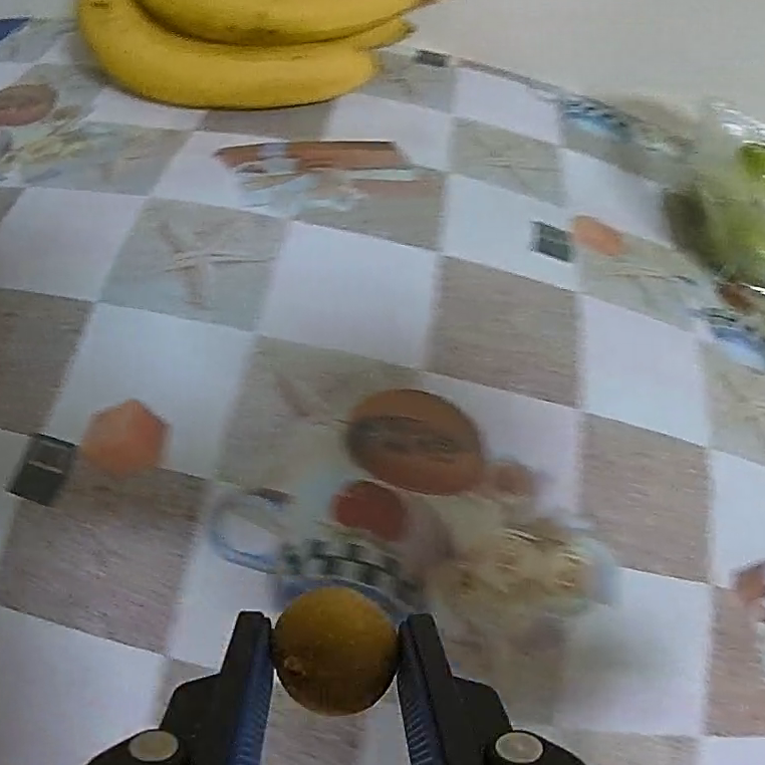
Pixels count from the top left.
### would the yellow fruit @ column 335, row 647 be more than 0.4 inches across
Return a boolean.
true

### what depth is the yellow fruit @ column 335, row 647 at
approximately 107 millimeters

